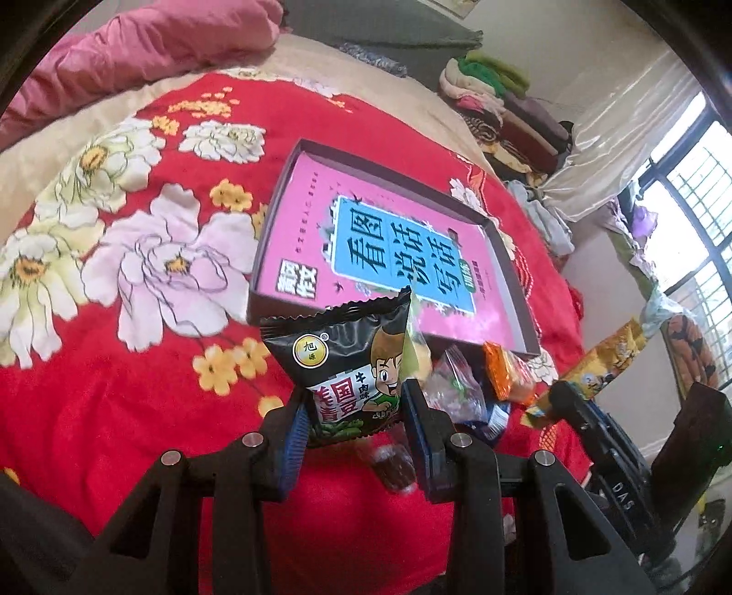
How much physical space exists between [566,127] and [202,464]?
7.904 ft

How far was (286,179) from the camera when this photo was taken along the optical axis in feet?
0.855

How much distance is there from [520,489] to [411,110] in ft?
3.243

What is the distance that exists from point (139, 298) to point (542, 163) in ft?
6.870

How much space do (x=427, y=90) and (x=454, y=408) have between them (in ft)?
5.791

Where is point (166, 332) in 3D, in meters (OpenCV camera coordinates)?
(-0.118, 0.012, 0.143)

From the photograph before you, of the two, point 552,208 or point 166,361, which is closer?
point 166,361

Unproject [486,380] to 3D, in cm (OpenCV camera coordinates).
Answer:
(11.3, 6.0, 23.2)

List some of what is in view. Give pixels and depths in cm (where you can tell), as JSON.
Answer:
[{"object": "black snack packet", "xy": [352, 361], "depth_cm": 8.9}, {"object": "red floral bedspread", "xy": [114, 320]}, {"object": "small dark jelly cup", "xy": [393, 462], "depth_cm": 17.6}, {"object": "shallow box", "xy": [274, 256], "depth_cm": 22.0}]

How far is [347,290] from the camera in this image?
0.775ft

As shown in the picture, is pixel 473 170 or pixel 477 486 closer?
pixel 477 486

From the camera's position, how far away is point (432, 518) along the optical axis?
174 mm

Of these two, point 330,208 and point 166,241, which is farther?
point 330,208

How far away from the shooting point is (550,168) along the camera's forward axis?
4.602 ft

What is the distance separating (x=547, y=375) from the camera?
312 millimetres

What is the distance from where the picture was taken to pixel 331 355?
0.286 ft

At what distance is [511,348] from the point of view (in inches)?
11.59

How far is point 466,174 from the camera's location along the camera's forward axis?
1.830ft
